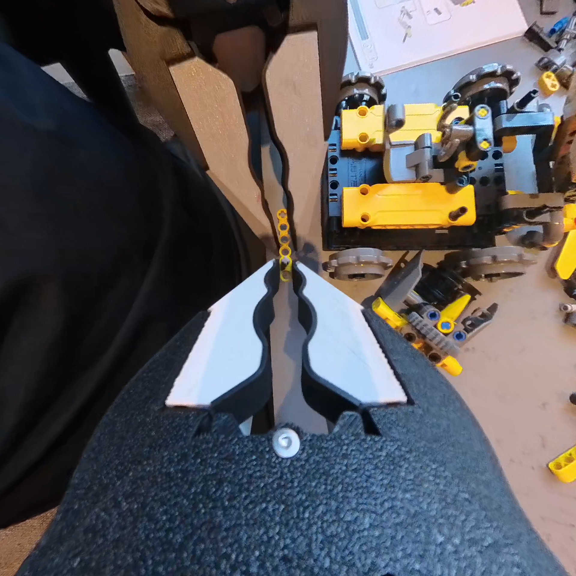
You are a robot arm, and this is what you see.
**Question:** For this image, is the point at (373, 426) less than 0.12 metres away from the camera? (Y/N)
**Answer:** Y

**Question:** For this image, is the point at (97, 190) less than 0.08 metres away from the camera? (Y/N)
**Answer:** N

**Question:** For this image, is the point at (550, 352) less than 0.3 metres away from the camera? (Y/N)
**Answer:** Y

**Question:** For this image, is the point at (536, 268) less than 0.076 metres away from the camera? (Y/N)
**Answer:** N

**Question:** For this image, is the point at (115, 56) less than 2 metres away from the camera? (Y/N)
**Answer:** Y

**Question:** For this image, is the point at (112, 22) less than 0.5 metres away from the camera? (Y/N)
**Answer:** Y

